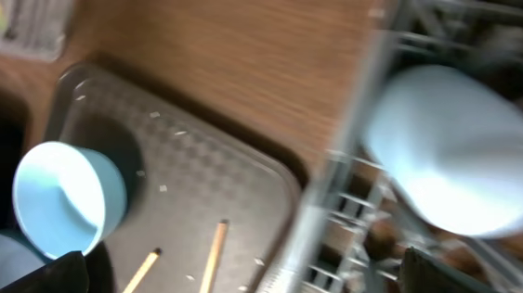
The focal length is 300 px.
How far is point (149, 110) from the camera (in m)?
0.31
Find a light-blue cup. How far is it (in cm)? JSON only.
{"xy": [70, 195], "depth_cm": 35.4}
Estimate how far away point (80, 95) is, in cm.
33.4
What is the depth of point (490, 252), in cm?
18.0
